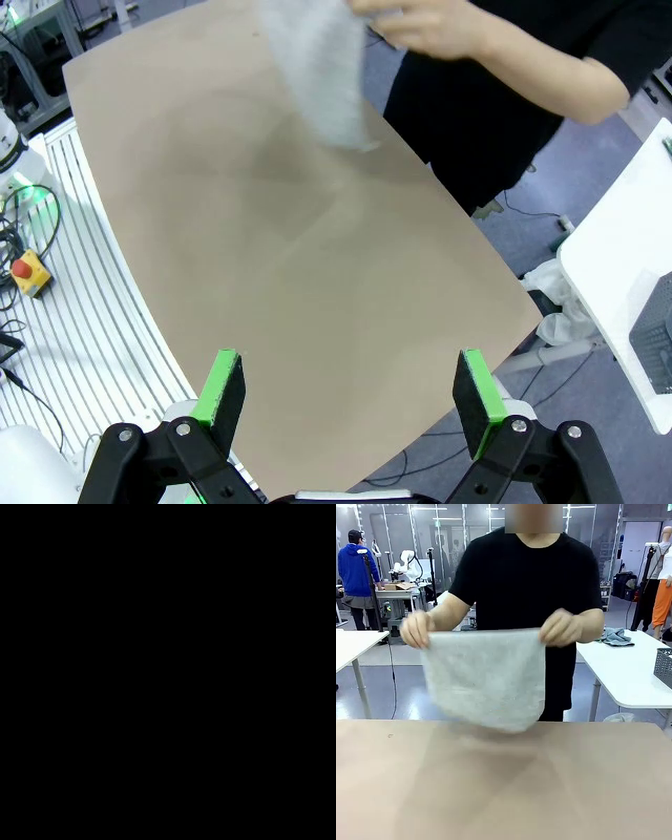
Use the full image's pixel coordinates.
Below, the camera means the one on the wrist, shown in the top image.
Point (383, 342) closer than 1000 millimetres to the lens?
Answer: Yes.
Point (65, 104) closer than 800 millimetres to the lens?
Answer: No.
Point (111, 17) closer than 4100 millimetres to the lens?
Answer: Yes.
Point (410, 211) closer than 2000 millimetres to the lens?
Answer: Yes.
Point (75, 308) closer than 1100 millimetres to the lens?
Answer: Yes.
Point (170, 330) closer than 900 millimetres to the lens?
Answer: Yes.
